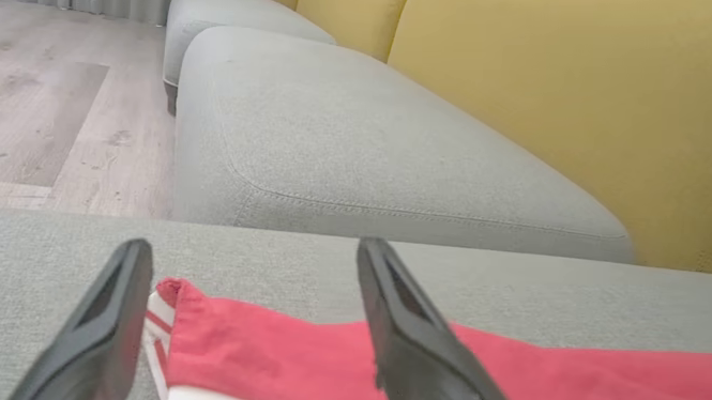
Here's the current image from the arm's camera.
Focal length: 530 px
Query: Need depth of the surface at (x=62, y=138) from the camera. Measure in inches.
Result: 50.5 in from the camera.
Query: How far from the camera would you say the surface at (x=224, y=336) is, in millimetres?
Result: The camera is 202 mm from the surface at (x=224, y=336).
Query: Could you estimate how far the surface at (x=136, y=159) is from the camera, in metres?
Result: Somewhere near 1.289 m.
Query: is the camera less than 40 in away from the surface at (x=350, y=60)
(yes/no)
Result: No.
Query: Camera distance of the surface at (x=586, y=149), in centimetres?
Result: It's 89.9 cm away.
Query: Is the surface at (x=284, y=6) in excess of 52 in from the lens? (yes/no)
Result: Yes.
